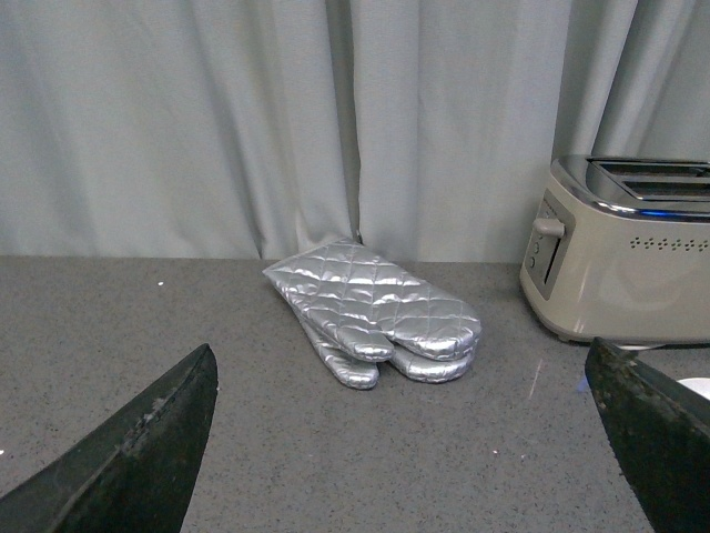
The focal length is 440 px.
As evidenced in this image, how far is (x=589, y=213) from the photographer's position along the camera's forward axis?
448 mm

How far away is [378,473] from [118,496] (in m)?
0.350

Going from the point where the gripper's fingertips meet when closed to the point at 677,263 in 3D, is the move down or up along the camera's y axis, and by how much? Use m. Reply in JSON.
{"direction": "up", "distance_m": 0.028}

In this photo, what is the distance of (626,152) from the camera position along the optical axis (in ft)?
1.981

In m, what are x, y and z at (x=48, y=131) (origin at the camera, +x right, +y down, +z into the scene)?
(-0.401, -0.185, 0.574)

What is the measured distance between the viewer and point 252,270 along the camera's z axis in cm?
65.4

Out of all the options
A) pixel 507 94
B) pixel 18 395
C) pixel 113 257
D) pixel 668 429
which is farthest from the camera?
pixel 113 257

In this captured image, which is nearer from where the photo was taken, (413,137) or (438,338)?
(438,338)

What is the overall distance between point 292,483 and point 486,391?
22.0cm

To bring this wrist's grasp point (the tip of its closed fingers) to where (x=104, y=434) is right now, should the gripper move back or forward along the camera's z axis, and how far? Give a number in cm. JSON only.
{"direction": "back", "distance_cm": 3.2}

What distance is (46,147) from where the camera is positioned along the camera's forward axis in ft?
1.918

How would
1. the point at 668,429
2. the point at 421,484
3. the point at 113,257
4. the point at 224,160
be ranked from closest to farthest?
1. the point at 668,429
2. the point at 421,484
3. the point at 224,160
4. the point at 113,257

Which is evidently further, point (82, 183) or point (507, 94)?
point (82, 183)

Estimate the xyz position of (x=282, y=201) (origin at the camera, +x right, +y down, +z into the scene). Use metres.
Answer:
(-0.105, -0.104, 0.646)

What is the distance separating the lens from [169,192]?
622 mm

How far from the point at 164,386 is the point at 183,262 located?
632 millimetres

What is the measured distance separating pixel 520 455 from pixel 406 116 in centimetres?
39.7

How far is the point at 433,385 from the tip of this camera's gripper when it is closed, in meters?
0.389

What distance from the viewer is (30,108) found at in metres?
0.558

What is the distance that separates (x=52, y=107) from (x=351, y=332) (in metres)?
0.476

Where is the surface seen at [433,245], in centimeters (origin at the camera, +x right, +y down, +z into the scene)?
(12.0, -4.1, 67.8)

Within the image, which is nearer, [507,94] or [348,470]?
[348,470]

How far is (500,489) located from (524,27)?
0.484m

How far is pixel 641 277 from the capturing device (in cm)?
46.0

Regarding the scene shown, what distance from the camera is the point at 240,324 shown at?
548 mm

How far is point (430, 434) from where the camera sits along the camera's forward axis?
41.6 centimetres

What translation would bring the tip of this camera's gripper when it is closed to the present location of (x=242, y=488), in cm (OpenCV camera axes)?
(-10.3, 16.0, 26.3)
